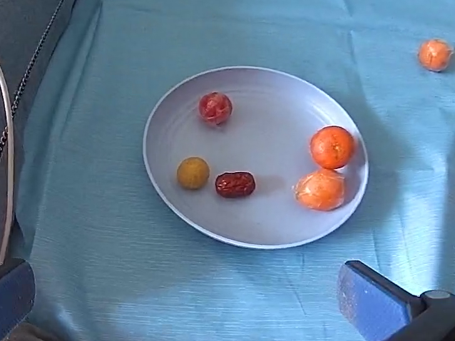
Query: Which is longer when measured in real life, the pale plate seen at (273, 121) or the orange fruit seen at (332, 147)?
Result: pale plate
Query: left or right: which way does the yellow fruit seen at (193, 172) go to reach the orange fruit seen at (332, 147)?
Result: right
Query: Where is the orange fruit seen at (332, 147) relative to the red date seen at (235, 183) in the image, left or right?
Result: right
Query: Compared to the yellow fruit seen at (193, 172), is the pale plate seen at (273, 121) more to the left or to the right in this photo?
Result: right
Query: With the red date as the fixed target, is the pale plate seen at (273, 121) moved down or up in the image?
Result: down
